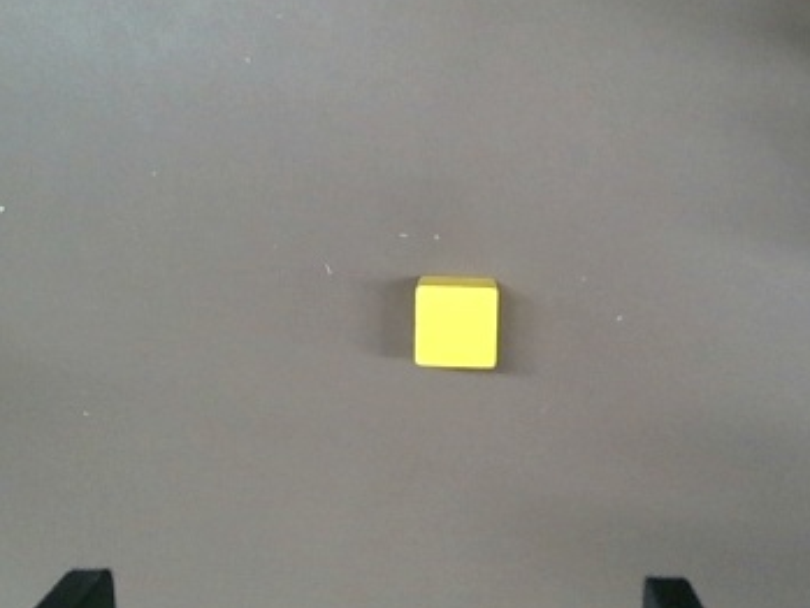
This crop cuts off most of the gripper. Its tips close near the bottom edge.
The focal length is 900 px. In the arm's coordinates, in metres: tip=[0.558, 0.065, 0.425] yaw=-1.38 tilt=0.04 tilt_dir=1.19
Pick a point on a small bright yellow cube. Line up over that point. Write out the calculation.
Small bright yellow cube: at (453, 305)
Going straight down, the gripper lands at: (442, 311)
Gap right in the image ≈ 0.007 m
Gap up in the image ≈ 0.004 m
Image right, in the arm's axes = (cos(yaw), sin(yaw)) = (cos(-1.38), sin(-1.38)) = (0.190, -0.982)
Image up, in the arm's axes = (-sin(yaw), cos(yaw)) = (0.982, 0.190)
Move = gap right × image right + gap up × image up = 0.007 × (0.190, -0.982) + 0.004 × (0.982, 0.190) = (0.005, -0.006) m
Goal = tip + move = (0.558, 0.065) + (0.005, -0.006) = (0.563, 0.059) m
Distance to move = √(0.005² + (-0.006)²) = 0.008 m
Lined up already (within 0.02 m)? 0.008 < 0.02, so yes
